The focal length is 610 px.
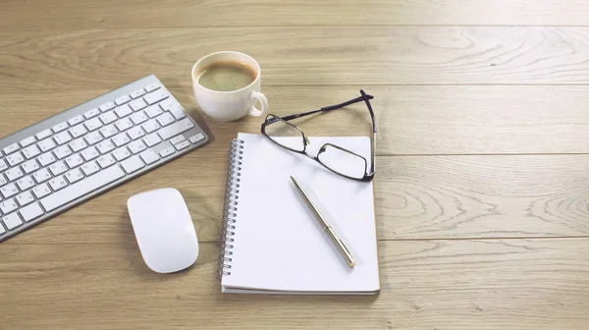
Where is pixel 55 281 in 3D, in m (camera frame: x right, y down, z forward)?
(-0.30, 0.15, 0.76)

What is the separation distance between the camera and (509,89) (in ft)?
3.33

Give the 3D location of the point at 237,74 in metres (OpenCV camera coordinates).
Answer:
(-0.09, -0.14, 0.95)

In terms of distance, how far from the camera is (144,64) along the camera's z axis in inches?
40.6

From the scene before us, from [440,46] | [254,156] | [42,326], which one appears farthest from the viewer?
[440,46]

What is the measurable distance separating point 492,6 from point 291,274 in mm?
719

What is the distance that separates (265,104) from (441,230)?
0.31m

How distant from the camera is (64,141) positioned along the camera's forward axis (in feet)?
2.92

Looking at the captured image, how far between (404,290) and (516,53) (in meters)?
0.54

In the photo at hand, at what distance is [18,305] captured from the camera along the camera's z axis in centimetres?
74

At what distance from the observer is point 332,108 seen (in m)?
0.97

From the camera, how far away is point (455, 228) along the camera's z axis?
825 millimetres

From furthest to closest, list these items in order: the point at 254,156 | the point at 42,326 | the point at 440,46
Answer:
the point at 440,46 → the point at 254,156 → the point at 42,326

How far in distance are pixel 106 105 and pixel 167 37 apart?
0.20 m

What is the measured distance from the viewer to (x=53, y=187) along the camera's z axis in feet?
2.75

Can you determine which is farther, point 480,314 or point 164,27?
point 164,27

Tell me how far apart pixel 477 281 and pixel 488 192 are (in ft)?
0.49

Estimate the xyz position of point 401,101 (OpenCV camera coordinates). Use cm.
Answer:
(17, -10, 99)

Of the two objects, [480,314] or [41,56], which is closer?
[480,314]

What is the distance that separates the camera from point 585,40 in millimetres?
1112

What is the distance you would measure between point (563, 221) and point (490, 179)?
0.37ft

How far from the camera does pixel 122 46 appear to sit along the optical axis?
3.48 feet

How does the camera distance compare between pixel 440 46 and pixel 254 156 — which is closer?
pixel 254 156
